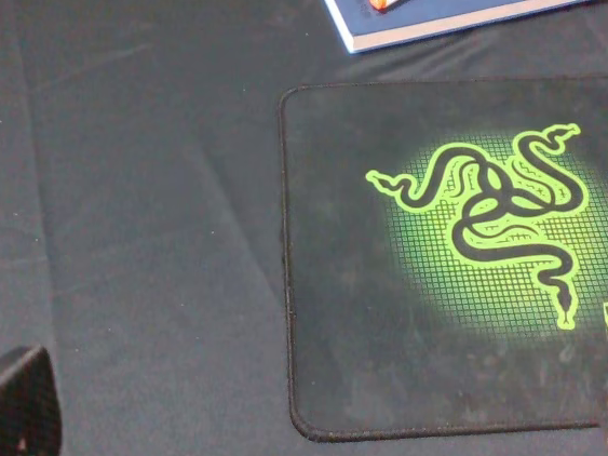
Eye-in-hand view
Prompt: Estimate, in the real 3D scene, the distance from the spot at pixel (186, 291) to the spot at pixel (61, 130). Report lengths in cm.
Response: It comes to 15.2 centimeters.

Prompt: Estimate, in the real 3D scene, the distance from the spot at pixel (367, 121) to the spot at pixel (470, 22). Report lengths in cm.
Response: It comes to 12.3 centimeters.

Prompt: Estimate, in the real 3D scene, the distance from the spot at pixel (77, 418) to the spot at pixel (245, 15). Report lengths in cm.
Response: It comes to 44.6 centimeters.

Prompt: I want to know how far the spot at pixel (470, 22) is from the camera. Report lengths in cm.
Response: Roughly 49.2 centimeters.

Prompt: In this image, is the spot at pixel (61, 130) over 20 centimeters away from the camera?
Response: yes

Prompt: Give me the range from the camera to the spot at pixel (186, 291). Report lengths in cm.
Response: I'd say 37.9 centimeters.

